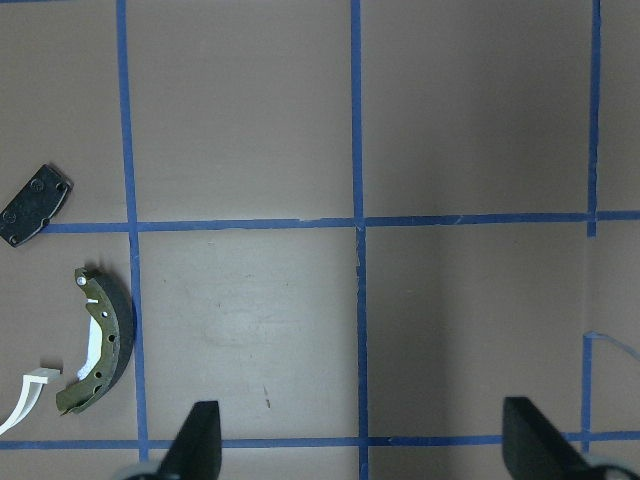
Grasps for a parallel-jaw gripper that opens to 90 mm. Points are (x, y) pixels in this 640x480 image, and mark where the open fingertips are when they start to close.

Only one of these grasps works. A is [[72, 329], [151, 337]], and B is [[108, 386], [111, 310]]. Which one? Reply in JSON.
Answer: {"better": "A", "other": "too_narrow"}

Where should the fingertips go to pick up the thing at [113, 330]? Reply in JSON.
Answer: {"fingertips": [[84, 330], [137, 349]]}

